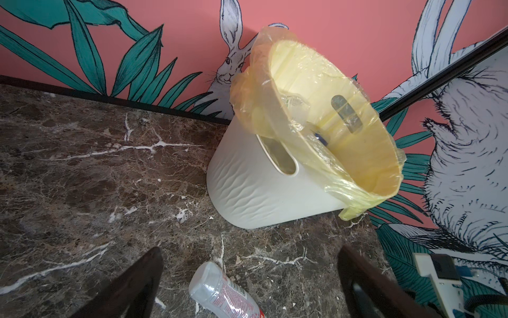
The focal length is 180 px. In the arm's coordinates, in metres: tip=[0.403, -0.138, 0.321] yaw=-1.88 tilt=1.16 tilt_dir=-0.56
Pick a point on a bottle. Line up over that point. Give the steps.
Bottle: at (217, 294)
Going straight down, the gripper lands at: (165, 280)
Gap right in the image ≈ 0.076 m
Gap up in the image ≈ -0.019 m
Image right, in the arm's axes = (cos(yaw), sin(yaw)) = (cos(-1.88), sin(-1.88)) = (-0.304, -0.953)
Image up, in the arm's axes = (-sin(yaw), cos(yaw)) = (0.953, -0.304)
Move = gap right × image right + gap up × image up = 0.076 × (-0.304, -0.953) + (-0.019) × (0.953, -0.304) = (-0.041, -0.067) m
New position = tip + move = (0.403, -0.138) + (-0.041, -0.067) = (0.362, -0.205) m
Distance to move = √((-0.041)² + (-0.067)²) = 0.079 m
Lined up before moving (within 0.02 m)? 0.079 ≥ 0.02, so no
